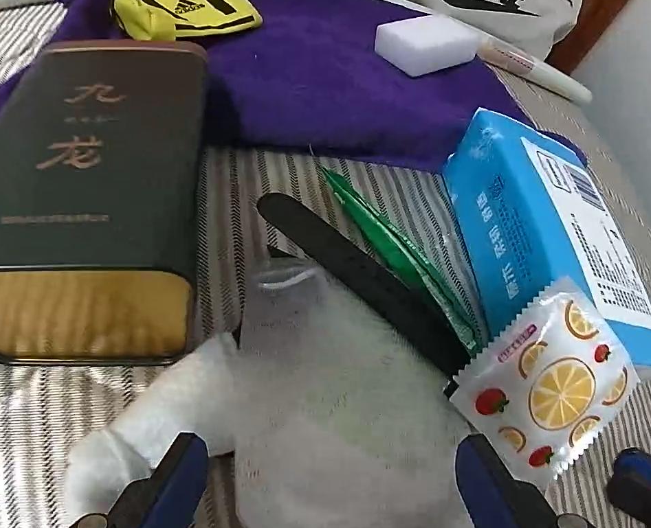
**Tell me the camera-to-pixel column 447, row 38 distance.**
12 in.

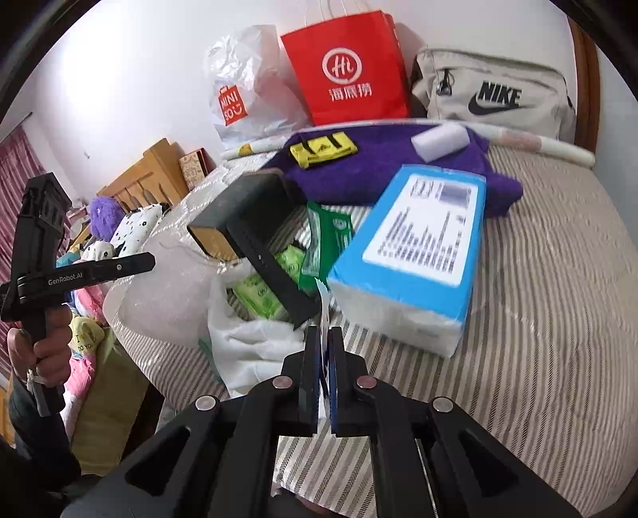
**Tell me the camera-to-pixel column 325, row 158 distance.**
15 in.

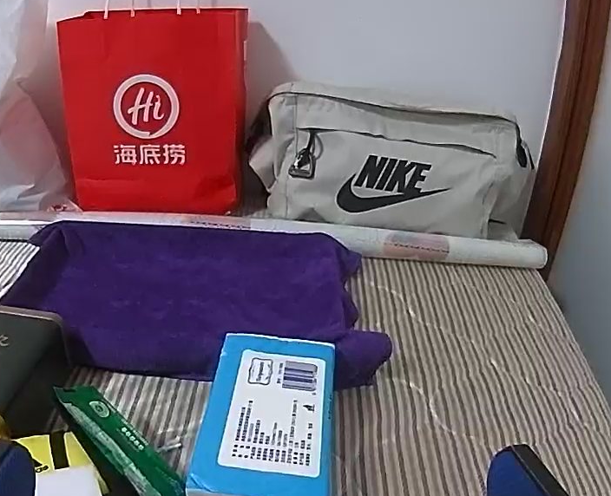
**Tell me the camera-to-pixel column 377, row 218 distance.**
26 in.

